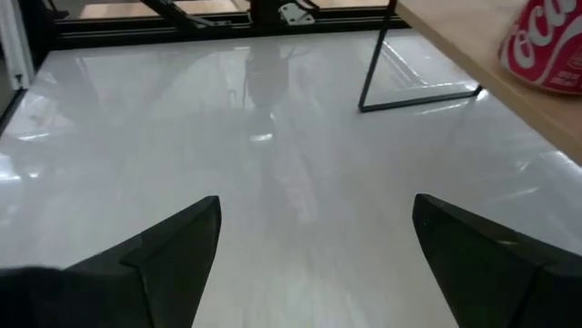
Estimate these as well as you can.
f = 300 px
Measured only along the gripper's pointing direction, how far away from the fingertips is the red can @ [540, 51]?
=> Approximately 4.0 in.
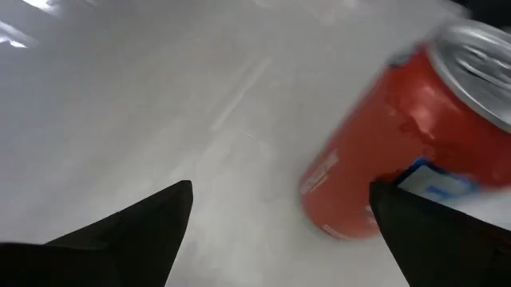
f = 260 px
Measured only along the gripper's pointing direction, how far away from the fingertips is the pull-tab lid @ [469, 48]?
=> Approximately 0.2 in.
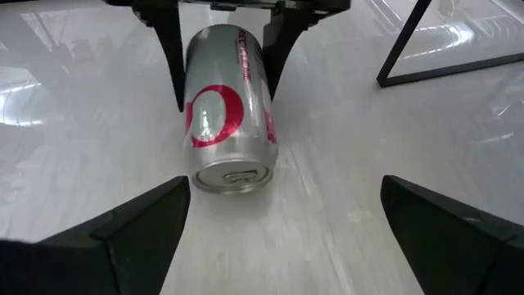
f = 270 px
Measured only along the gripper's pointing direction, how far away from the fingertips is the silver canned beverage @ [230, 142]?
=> Approximately 1.8 in.
